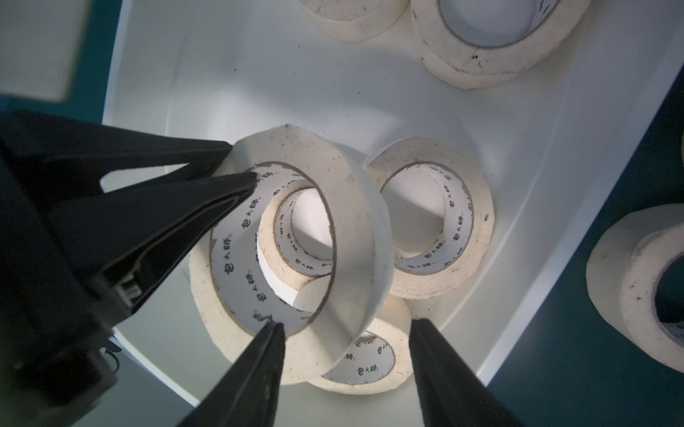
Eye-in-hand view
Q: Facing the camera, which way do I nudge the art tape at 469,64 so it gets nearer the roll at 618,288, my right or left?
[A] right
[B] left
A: B
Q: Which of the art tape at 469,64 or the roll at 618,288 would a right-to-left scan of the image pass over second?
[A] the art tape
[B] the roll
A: A
